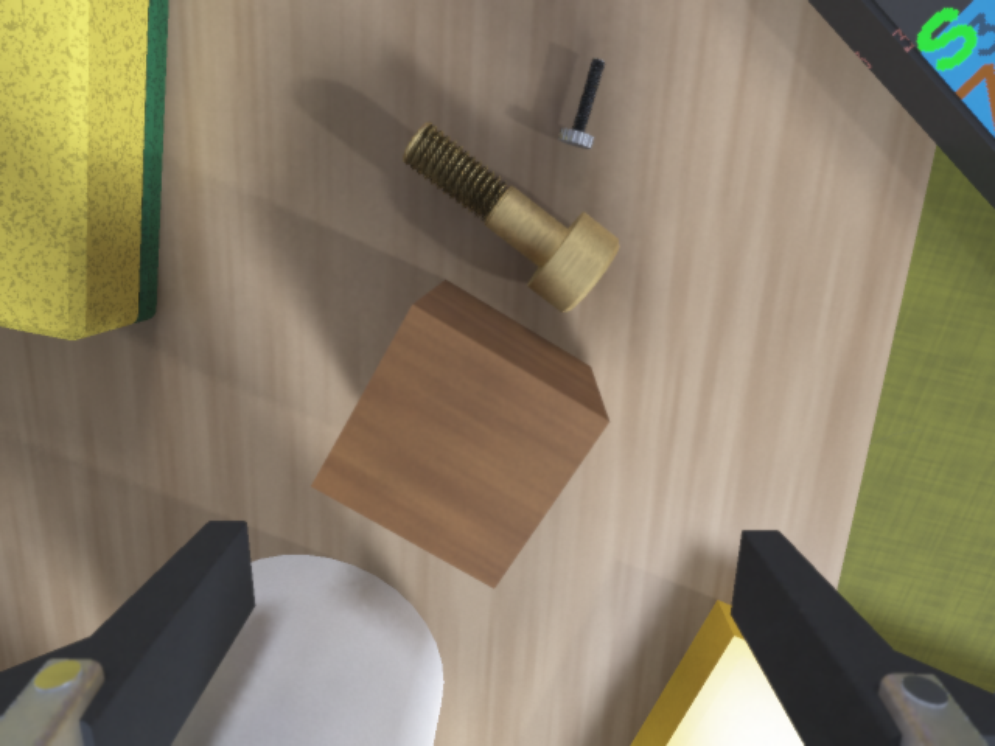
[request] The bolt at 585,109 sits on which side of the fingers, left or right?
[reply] Right
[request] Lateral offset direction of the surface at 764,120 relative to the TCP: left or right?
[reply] Right
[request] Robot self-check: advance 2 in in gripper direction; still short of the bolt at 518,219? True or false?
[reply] False
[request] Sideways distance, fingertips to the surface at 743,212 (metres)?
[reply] 0.054 m to the right
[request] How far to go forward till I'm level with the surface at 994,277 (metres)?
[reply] ~0.033 m
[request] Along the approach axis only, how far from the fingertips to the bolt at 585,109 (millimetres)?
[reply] ~34 mm
